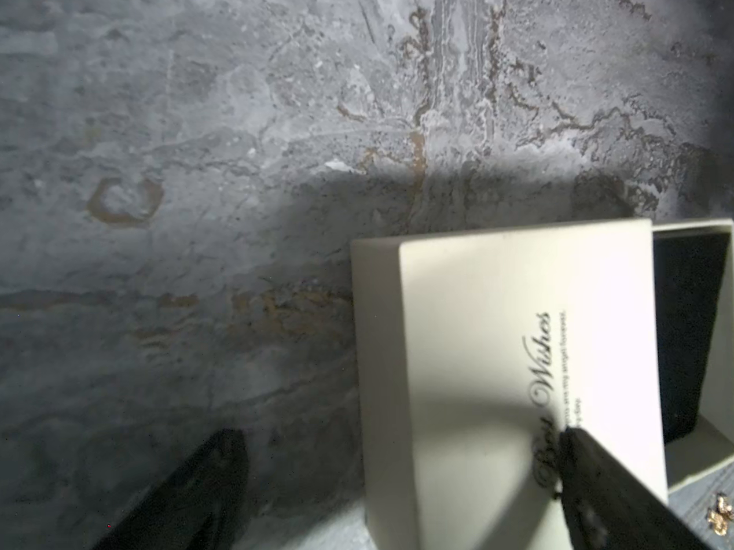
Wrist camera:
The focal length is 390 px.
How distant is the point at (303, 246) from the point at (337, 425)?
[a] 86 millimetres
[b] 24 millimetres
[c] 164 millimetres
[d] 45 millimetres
[d] 45 millimetres

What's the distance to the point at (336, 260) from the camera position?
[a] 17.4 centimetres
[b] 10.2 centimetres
[b] 10.2 centimetres

